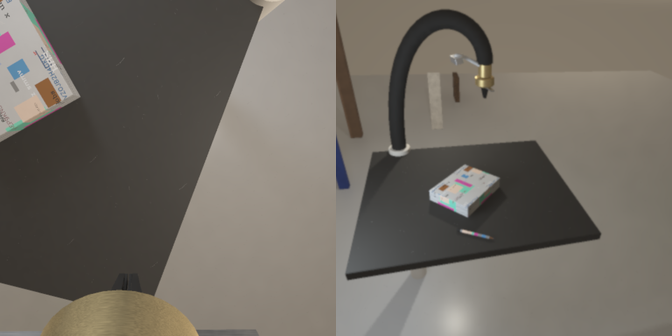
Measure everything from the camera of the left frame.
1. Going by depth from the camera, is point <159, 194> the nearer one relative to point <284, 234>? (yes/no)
yes
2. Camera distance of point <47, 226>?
0.42 meters
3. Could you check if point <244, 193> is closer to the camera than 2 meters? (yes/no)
yes
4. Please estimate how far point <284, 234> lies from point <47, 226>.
1.39 meters
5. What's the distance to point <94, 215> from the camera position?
0.42 meters
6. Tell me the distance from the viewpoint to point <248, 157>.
1.32 meters
